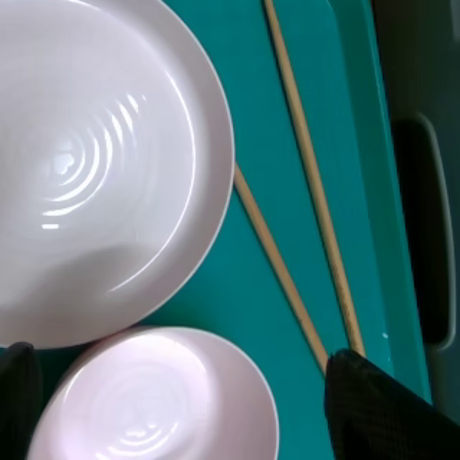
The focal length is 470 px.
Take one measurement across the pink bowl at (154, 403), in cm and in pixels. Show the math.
Actual size ~ 10.4 cm
Opposite edges: (55, 393), (272, 393)
Size in pixels = 272 - 55 = 217 px
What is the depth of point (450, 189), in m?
0.281
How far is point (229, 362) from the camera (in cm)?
23.7
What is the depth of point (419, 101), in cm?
29.1
